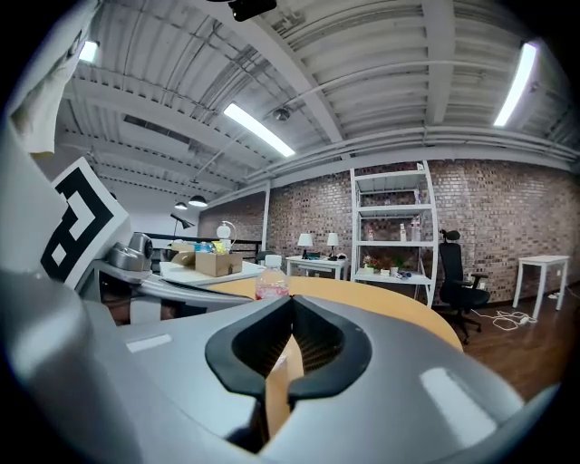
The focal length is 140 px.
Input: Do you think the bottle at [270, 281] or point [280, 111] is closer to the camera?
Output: I'd say the bottle at [270, 281].
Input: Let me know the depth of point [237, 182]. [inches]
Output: That's 182.0 inches.
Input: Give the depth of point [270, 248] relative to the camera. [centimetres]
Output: 334.9 centimetres from the camera.
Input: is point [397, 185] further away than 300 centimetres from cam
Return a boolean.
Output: False
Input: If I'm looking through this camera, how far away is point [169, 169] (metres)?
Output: It's roughly 2.815 metres from the lens.
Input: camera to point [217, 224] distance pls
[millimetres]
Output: The camera is 5097 millimetres from point [217, 224].
